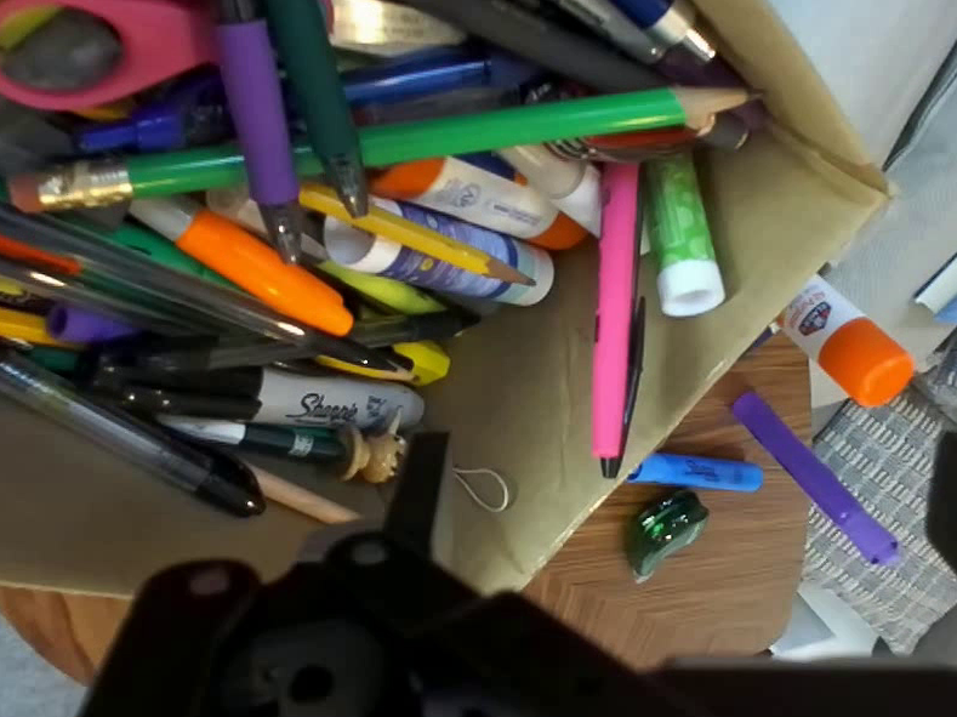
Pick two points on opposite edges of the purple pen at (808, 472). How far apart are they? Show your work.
Physical size ≈ 11.7 cm
Edge pixels: (738, 398), (893, 562)
Size in the image = √((893 - 738)² + (562 - 398)²) = 226 px
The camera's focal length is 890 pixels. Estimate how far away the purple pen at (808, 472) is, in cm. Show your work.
Distance from the camera = focal length · physical size / size in the image = 890 · 11.7 / 226 = 46.1 cm
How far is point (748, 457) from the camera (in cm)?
55.5
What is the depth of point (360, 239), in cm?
24.5
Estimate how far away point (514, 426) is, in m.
0.317
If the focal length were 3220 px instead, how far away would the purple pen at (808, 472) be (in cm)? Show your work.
Distance from the camera = focal length · physical size / size in the image = 3220 · 11.7 / 226 = 166.7 cm
